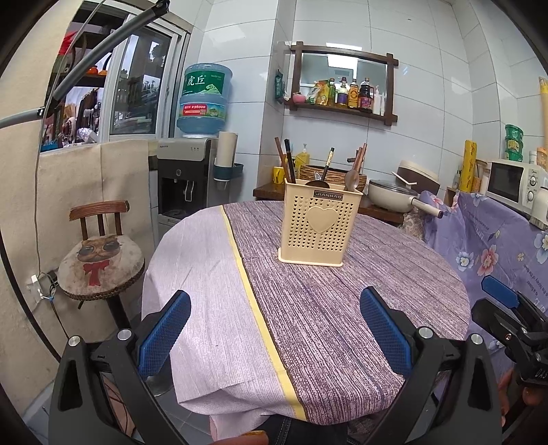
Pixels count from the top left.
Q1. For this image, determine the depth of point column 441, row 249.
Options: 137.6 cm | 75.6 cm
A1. 75.6 cm

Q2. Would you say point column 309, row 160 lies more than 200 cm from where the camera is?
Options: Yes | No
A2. No

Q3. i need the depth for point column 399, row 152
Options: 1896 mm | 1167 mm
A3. 1167 mm

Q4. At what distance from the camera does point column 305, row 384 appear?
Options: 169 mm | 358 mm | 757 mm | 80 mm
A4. 169 mm

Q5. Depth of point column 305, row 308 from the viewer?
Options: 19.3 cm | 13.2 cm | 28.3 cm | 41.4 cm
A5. 28.3 cm

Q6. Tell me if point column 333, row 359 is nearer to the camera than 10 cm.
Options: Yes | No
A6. No

